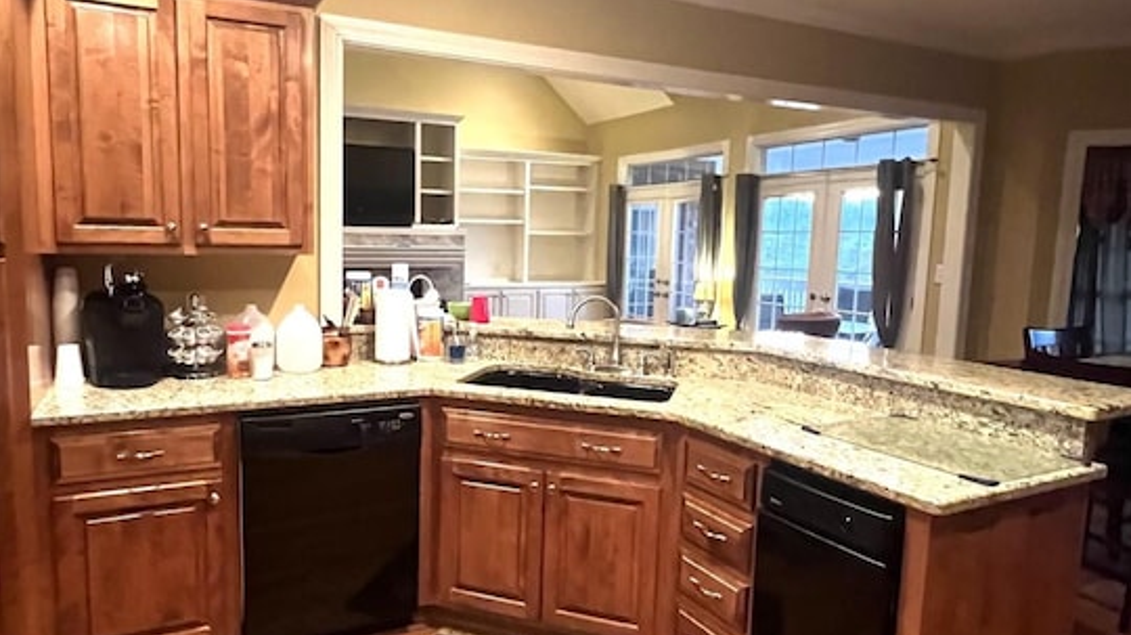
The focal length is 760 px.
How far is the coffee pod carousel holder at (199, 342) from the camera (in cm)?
278.1
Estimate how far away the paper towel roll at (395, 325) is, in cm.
311.5
